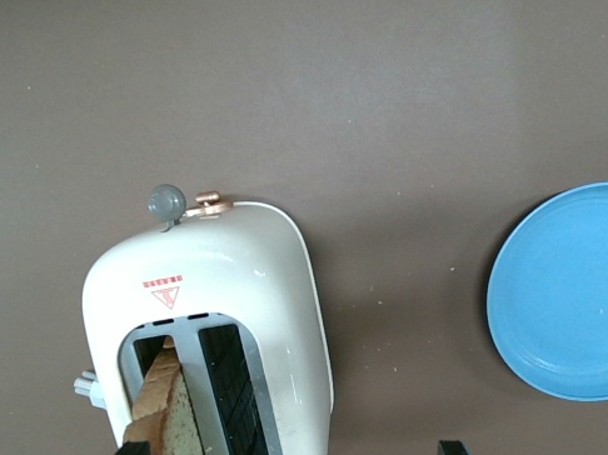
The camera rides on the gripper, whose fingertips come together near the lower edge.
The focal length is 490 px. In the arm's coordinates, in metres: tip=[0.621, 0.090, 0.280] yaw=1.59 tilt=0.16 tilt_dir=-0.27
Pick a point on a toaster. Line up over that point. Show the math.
Toaster: pixel (273, 325)
Spot straight below the gripper: (329, 261)
Gap right in the picture ≈ -0.027 m
Gap up in the picture ≈ -0.002 m
Picture right, in the arm's axes = (cos(yaw), sin(yaw)) = (cos(1.59), sin(1.59)) = (-0.019, 1.000)
Picture up, in the arm's axes = (-sin(yaw), cos(yaw)) = (-1.000, -0.019)
Move = gap right × picture right + gap up × picture up = -0.027 × (-0.019, 1.000) + (-0.002) × (-1.000, -0.019) = (0.003, -0.027) m
Goal = tip + move = (0.621, 0.090) + (0.003, -0.027) = (0.624, 0.063) m
Distance to move = √(0.003² + (-0.027)²) = 0.027 m
Lined up before moving (within 0.02 m)? 0.027 ≥ 0.02, so no
